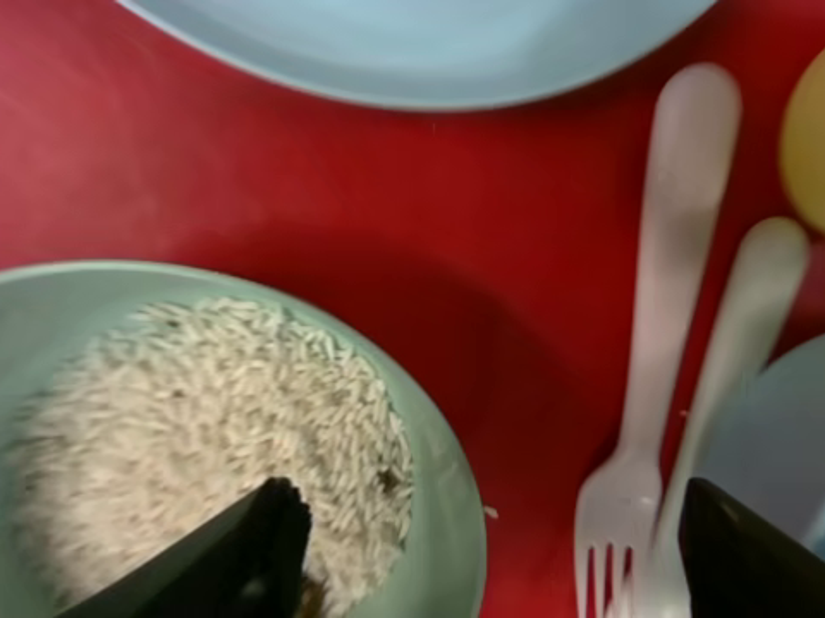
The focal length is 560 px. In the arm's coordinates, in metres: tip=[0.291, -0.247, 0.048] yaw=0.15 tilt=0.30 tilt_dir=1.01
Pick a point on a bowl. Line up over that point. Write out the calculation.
Bowl: at (24, 315)
Spot straight below the gripper: (449, 390)
Gap right in the picture ≈ -0.089 m
Gap up in the picture ≈ 0.028 m
Picture right, in the arm's axes = (cos(yaw), sin(yaw)) = (cos(0.15), sin(0.15)) = (0.989, 0.149)
Picture up, in the arm's axes = (-sin(yaw), cos(yaw)) = (-0.149, 0.989)
Move = gap right × picture right + gap up × picture up = -0.089 × (0.989, 0.149) + 0.028 × (-0.149, 0.989) = (-0.092, 0.014) m
Goal = tip + move = (0.291, -0.247) + (-0.092, 0.014) = (0.199, -0.233) m
Length of the move = √((-0.092)² + 0.014²) = 0.093 m
Lined up before moving (within 0.02 m)? 0.093 ≥ 0.02, so no
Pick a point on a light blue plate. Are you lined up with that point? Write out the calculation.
Light blue plate: at (411, 54)
Spot straight below the gripper: (449, 390)
Gap right in the picture ≈ -0.008 m
Gap up in the picture ≈ 0.081 m
Picture right, in the arm's axes = (cos(yaw), sin(yaw)) = (cos(0.15), sin(0.15)) = (0.989, 0.149)
Picture up, in the arm's axes = (-sin(yaw), cos(yaw)) = (-0.149, 0.989)
Move = gap right × picture right + gap up × picture up = -0.008 × (0.989, 0.149) + 0.081 × (-0.149, 0.989) = (-0.020, 0.079) m
Goal = tip + move = (0.291, -0.247) + (-0.020, 0.079) = (0.271, -0.168) m
Length of the move = √((-0.020)² + 0.079²) = 0.081 m
Lined up (within 0.02 m)? 0.081 ≥ 0.02, so no
